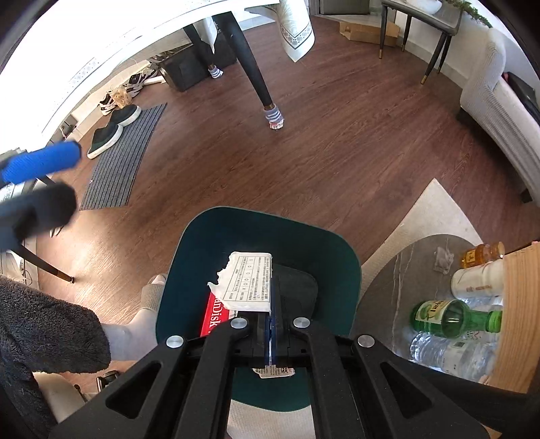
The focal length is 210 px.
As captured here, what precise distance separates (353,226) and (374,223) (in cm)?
6.0

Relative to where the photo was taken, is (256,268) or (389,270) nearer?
(256,268)

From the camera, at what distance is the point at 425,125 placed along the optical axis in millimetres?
589

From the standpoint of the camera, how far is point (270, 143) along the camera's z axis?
0.626 meters

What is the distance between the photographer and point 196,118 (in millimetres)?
726

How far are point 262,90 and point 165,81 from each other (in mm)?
886

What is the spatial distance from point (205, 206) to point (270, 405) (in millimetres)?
525

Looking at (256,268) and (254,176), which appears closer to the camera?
(256,268)

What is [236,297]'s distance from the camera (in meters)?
0.096

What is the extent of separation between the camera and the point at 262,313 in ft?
0.296

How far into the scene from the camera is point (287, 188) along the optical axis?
0.568 meters

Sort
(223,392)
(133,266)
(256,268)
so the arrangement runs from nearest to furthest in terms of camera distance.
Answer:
1. (223,392)
2. (256,268)
3. (133,266)

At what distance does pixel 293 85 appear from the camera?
2.365 feet

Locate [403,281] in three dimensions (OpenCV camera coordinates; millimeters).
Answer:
(257, 103, 329)

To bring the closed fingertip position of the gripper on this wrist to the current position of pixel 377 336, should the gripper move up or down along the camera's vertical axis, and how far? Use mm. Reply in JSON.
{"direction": "down", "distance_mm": 163}

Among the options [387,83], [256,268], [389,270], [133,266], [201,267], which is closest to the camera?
[256,268]

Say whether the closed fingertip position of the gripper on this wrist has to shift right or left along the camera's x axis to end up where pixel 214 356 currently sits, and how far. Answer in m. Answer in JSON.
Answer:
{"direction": "left", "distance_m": 0.020}

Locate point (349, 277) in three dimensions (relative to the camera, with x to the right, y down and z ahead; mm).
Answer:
(96, 60, 233)

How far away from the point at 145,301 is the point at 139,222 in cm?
28.8

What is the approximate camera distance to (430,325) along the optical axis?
0.229m

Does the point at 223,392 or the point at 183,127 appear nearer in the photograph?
the point at 223,392

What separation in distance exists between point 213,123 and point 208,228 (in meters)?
0.589

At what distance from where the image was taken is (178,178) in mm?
634

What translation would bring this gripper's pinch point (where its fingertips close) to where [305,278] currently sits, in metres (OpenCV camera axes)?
(0.084, 0.081, 0.342)

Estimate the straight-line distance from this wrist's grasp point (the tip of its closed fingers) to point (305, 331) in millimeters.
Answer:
55

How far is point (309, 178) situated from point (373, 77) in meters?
0.719

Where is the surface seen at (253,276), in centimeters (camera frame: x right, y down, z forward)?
(-0.9, 2.8, 11.8)
